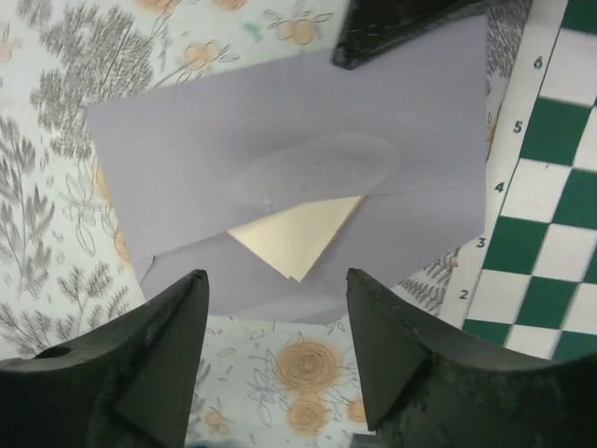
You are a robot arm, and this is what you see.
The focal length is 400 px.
1. Where along the depth axis is pixel 159,243, counting from the camera, in centimeters? Roughly is fine. Number only.
25
2. In this image, is pixel 561,203 over 40 centimeters away from the camera?
No.
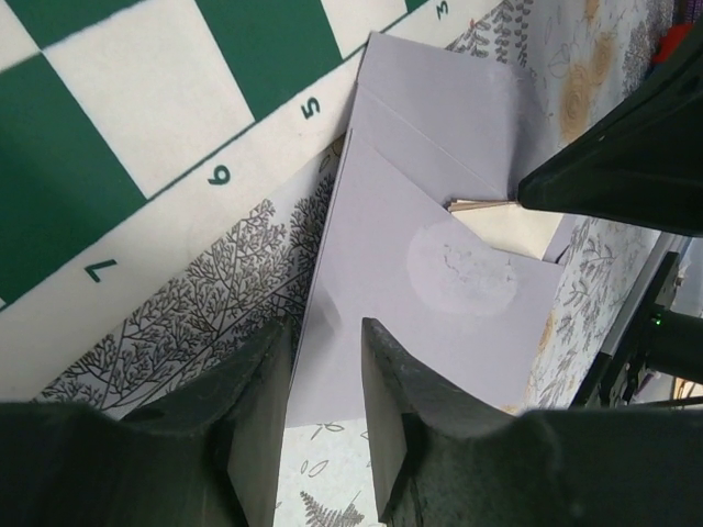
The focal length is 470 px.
3. Where along the depth axis is pixel 76,314, counting from the camera, in centimeters? Roughly is fine. Number only.
10
4. In this image, is pixel 74,387 over 20 centimeters away from the camera?
No.
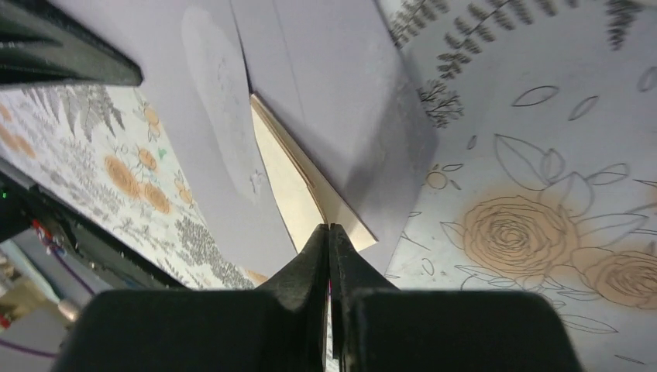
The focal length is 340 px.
5. Where along the depth axis is pixel 444,201, counting from the camera, in centimeters? Roughly is fine. Number only.
14
6. In this image, is pixel 165,234 over 62 centimeters away from the camera?
No.
